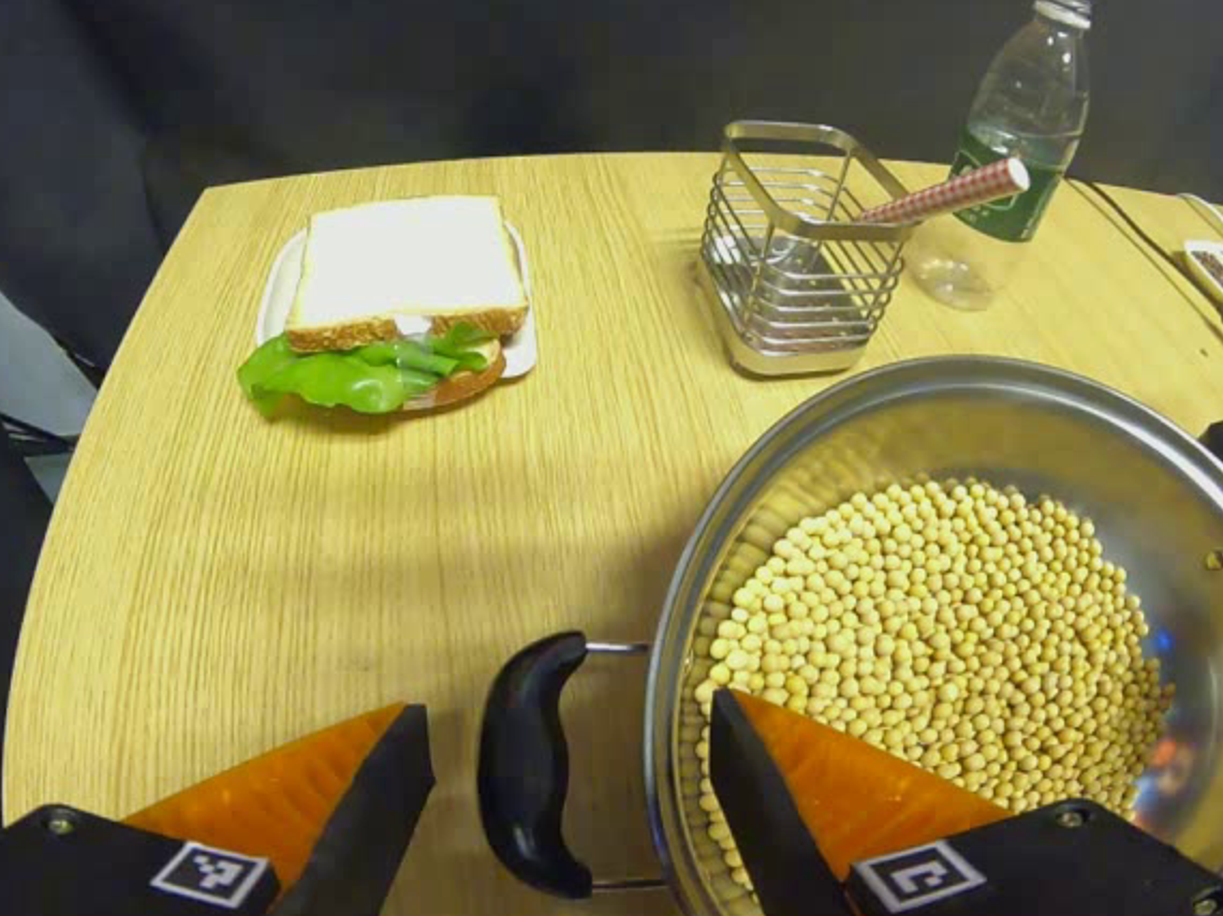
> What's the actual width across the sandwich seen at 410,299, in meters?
0.090 meters.
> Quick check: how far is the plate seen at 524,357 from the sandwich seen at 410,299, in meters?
0.057 meters.
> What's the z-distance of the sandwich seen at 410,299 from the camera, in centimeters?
24.9 centimeters.
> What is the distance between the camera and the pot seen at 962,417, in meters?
0.216 meters.
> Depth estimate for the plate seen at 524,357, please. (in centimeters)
28.2 centimeters.
